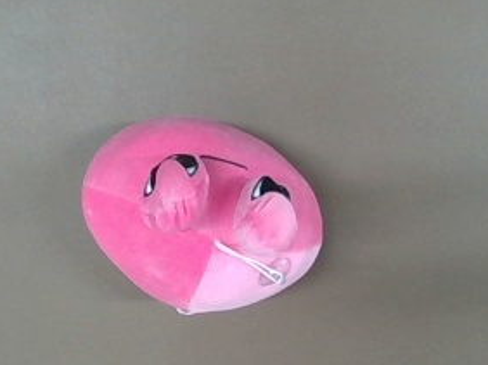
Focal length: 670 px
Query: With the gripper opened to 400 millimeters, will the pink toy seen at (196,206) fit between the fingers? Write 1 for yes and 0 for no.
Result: 1
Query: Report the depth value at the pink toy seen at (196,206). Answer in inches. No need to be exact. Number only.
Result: 18
